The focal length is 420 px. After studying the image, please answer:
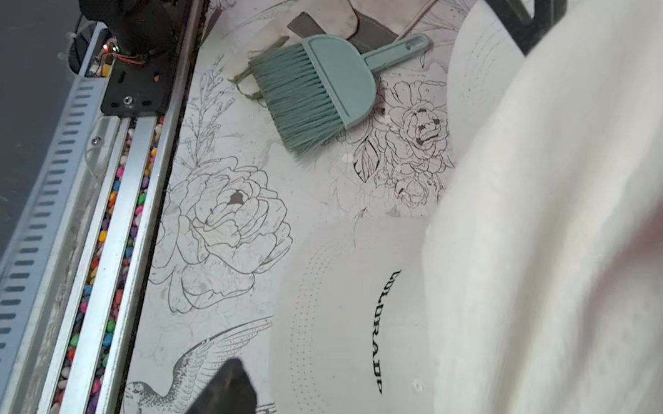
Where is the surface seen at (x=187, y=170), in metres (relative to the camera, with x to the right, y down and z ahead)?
(-0.146, -0.038, 0.441)

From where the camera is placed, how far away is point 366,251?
0.388 meters

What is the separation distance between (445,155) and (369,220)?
97 millimetres

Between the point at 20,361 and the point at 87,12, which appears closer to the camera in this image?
the point at 20,361

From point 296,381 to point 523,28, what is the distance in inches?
11.74

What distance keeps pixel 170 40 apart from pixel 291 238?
0.880 ft

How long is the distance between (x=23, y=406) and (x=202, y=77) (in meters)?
0.317

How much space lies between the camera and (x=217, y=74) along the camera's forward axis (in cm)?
48.1

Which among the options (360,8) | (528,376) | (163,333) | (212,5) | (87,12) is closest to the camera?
(528,376)

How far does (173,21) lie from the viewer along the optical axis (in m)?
0.502

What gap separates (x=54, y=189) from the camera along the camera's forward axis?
0.448 meters

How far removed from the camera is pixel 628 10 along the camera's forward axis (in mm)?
85

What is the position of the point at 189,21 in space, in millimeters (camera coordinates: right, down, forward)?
(-177, -217, 515)

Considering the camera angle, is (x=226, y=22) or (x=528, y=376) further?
(x=226, y=22)

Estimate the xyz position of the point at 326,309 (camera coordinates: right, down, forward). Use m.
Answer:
(-0.003, 0.079, 0.376)

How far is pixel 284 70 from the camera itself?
44.2cm

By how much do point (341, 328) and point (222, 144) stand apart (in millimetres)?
212

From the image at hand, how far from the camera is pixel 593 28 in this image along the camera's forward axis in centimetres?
8.7

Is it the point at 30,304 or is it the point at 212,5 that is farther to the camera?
the point at 212,5

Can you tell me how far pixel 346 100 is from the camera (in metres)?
0.427

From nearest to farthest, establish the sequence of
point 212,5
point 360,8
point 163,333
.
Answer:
point 163,333
point 360,8
point 212,5

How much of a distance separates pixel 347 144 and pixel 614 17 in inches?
13.65

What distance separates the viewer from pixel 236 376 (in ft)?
0.305
